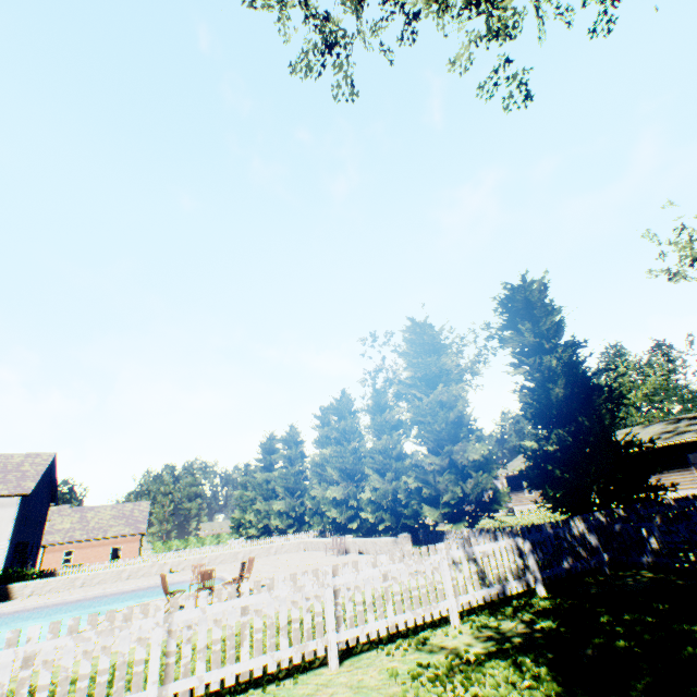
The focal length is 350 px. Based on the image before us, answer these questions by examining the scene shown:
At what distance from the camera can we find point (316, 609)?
19.7ft

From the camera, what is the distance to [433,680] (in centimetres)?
485

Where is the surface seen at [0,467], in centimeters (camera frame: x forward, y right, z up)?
(3145, -3140, -1076)

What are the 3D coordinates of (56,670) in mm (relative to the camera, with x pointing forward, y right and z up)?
(7414, -6221, -6846)

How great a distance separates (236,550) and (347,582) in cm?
2470

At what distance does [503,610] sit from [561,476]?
24.8ft

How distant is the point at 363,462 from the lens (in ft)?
90.9

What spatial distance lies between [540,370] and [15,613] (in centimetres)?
2769

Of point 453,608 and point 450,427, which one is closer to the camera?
point 453,608

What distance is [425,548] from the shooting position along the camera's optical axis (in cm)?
736

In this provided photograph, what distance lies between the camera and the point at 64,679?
14.6 feet

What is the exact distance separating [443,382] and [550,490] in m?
8.45

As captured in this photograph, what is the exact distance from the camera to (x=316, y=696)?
489 centimetres

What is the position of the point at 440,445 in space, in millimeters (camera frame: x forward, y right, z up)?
(19844, 5240, -5550)

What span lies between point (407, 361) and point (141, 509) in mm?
50825

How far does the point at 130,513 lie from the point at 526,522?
5146cm

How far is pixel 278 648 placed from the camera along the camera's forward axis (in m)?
6.84

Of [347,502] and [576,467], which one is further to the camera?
[347,502]

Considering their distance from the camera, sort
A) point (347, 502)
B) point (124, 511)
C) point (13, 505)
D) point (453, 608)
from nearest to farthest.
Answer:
point (453, 608)
point (347, 502)
point (13, 505)
point (124, 511)

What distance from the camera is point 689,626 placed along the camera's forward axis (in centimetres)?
533

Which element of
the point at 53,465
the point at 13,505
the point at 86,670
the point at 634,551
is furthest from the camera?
the point at 53,465

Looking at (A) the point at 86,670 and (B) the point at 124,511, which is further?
(B) the point at 124,511

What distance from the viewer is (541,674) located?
14.9 feet
